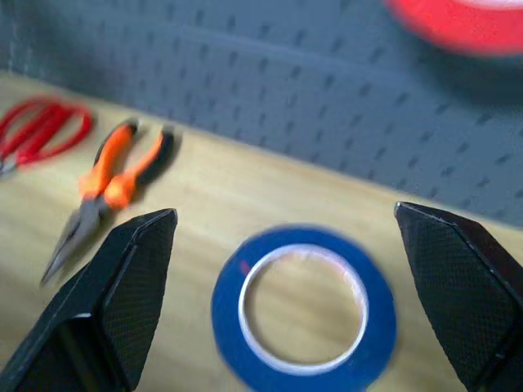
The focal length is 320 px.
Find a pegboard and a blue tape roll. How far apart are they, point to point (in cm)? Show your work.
Pegboard: pixel (324, 83), depth ≈ 22.8 cm
Blue tape roll: pixel (351, 371), depth ≈ 18.1 cm
Offset across the image ≈ 17.9 cm
Depth offset = 22.8 - 18.1 = 4.7 cm
Distance = √(offset across the image² + depth offset²) = √(17.9² + 4.7²) = 18.5 cm
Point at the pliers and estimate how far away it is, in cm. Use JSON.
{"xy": [106, 192], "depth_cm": 25.5}
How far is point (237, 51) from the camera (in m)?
0.238
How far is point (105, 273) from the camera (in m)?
0.064
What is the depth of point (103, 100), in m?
0.347
